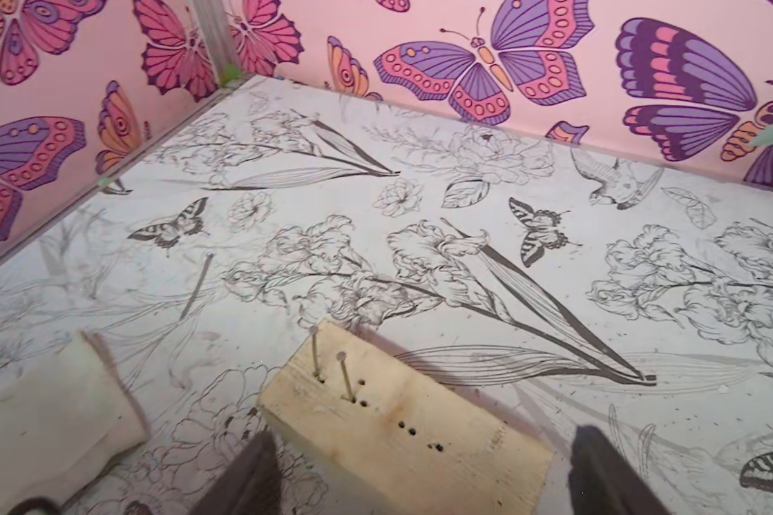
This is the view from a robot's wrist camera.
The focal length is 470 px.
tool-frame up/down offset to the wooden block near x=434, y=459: 20 cm down.
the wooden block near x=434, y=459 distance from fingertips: 25 cm.
